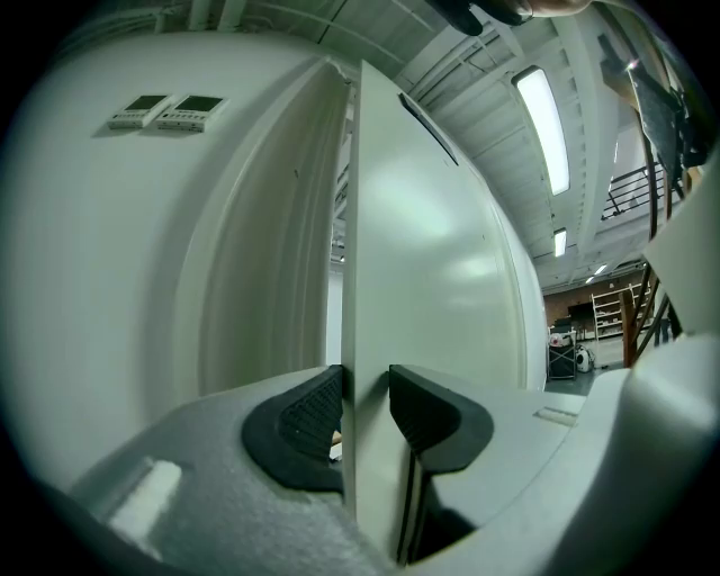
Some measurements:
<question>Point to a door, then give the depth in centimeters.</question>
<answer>(428, 249), 16.2 cm</answer>
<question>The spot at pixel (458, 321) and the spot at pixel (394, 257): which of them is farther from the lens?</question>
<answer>spot at pixel (458, 321)</answer>
